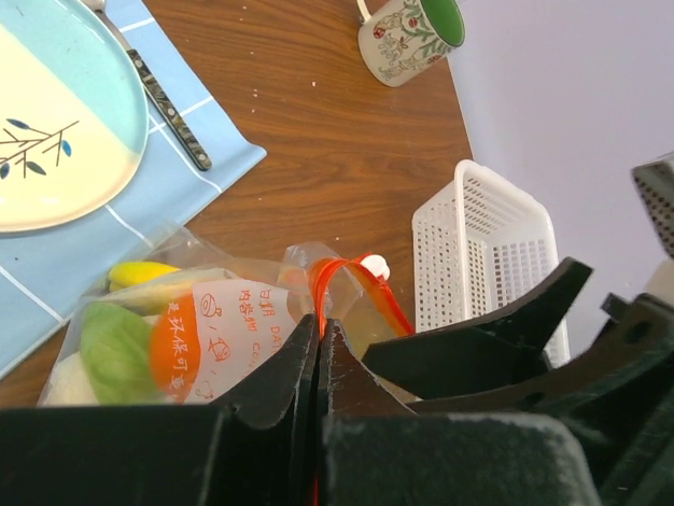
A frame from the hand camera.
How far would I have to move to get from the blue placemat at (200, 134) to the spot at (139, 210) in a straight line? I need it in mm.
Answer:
~98 mm
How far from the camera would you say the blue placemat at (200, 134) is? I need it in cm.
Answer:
~39.6 cm
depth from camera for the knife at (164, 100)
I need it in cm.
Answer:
~37.0 cm
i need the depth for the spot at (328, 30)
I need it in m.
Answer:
~0.556 m
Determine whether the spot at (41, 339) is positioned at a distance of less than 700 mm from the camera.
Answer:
yes
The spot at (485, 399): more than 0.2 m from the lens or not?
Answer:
no
